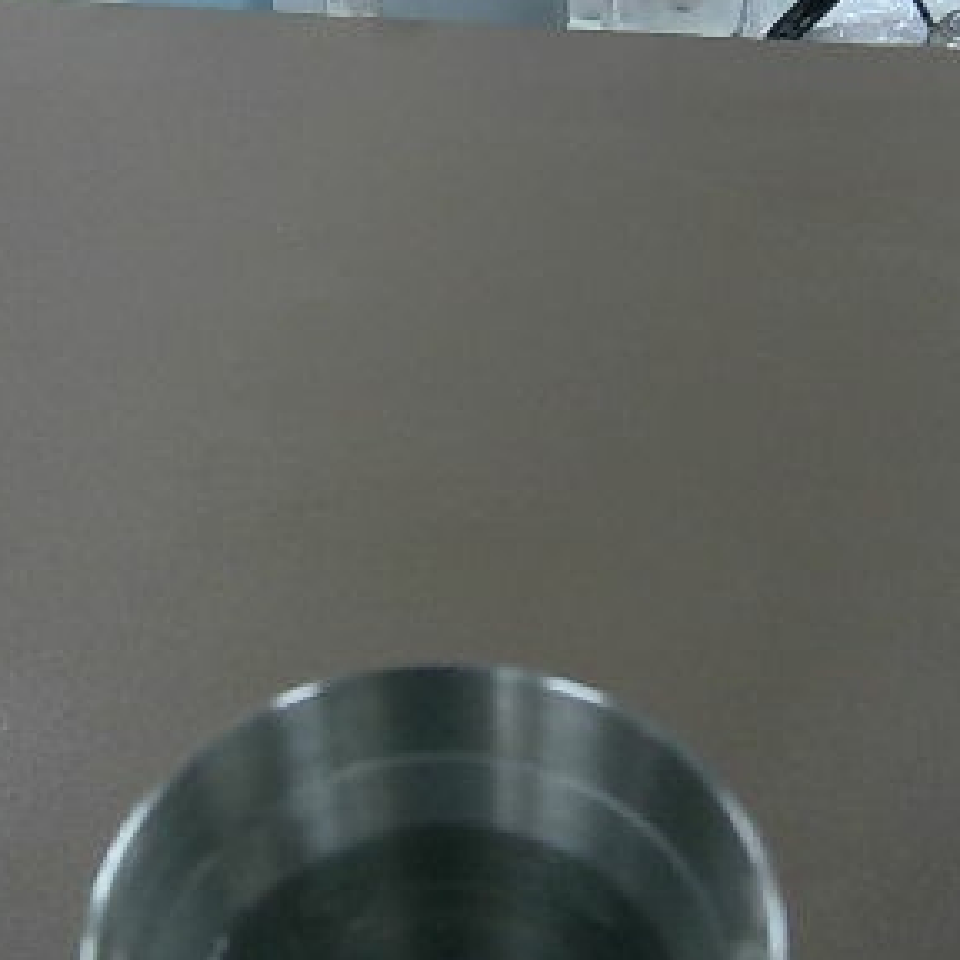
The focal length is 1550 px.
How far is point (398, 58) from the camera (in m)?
0.505
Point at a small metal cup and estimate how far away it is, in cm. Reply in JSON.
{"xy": [435, 941], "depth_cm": 12.6}
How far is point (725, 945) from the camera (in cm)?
11.1
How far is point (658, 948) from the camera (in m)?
0.118
